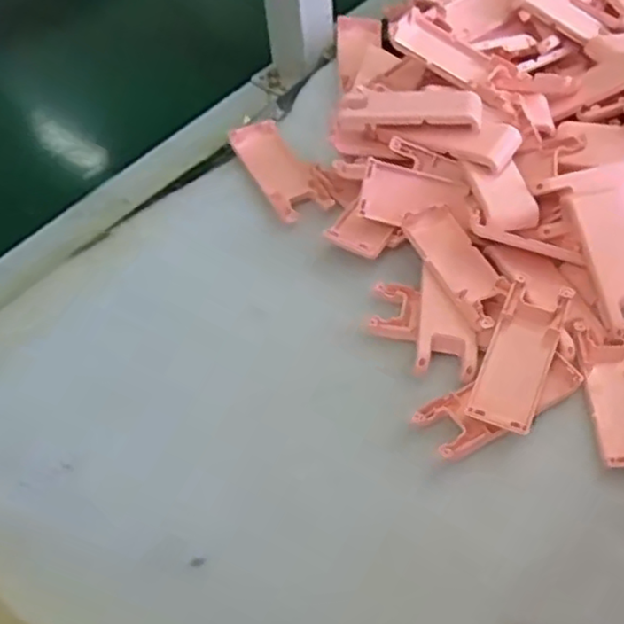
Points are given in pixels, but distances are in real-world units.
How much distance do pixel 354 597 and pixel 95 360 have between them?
213 millimetres

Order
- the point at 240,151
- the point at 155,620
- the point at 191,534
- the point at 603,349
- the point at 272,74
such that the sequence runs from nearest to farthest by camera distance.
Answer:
the point at 155,620, the point at 191,534, the point at 603,349, the point at 240,151, the point at 272,74

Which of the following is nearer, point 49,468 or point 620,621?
point 620,621

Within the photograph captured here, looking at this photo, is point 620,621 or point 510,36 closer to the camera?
point 620,621

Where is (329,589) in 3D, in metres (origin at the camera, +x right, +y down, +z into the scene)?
(0.009, 0.154, 0.334)

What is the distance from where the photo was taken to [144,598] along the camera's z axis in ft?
1.045

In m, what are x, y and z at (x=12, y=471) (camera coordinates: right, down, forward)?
(-0.162, 0.090, 0.361)

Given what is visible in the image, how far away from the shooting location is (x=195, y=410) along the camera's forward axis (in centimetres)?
40.2

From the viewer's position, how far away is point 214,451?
0.385 metres

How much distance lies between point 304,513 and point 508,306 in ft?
0.592

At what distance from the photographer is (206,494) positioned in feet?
1.200

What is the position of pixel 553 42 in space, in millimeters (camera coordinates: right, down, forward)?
(207, -223, 565)

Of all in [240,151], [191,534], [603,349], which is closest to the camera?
[191,534]

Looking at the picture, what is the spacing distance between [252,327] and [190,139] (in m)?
0.204

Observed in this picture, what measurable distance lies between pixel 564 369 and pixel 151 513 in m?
0.261

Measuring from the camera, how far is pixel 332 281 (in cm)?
45.3

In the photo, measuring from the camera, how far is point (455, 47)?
54.2 cm

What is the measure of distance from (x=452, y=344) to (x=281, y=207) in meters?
0.174

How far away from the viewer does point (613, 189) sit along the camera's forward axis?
436mm

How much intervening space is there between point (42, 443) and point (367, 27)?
0.463 metres

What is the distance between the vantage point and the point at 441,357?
0.405 metres

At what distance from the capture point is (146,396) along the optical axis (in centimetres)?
40.2

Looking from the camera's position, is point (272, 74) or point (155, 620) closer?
point (155, 620)
